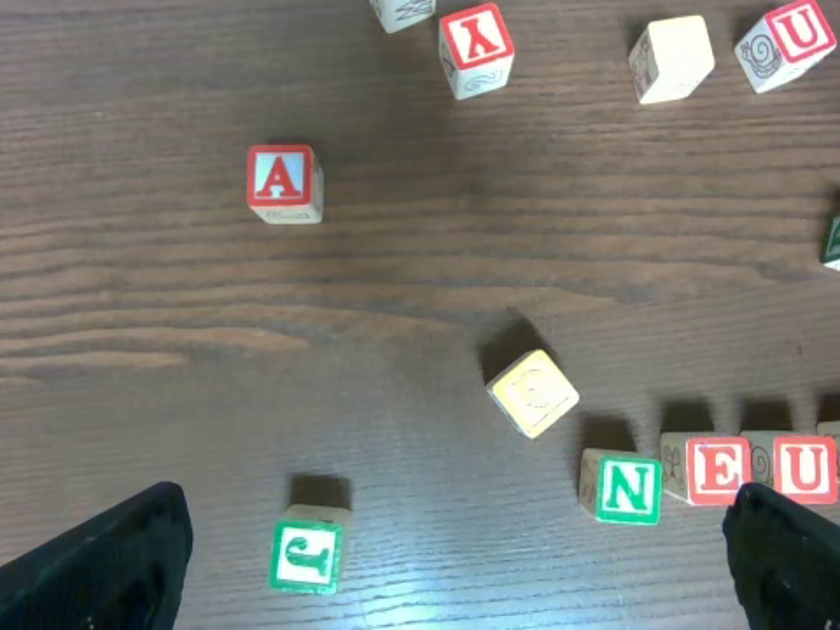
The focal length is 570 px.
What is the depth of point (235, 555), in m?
0.28
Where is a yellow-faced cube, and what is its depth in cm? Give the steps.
Location: (532, 392)
Edges: (512, 366), (556, 420)
Apparent span = √((556 − 512)² + (420 − 366)²) = 70 px
Actual span ≈ 3.2 cm
Depth = focal length × actual span ÷ apparent span = 570 × 3.2 ÷ 70 = 26.1 cm
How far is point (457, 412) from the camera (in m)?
0.29
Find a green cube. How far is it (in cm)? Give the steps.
Location: (618, 483)
Edges: (579, 484), (659, 490)
Apparent span = √((659 − 579)² + (490 − 484)²) = 80 px
Actual span ≈ 3.7 cm
Depth = focal length × actual span ÷ apparent span = 570 × 3.7 ÷ 80 = 26.4 cm
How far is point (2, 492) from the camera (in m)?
0.27
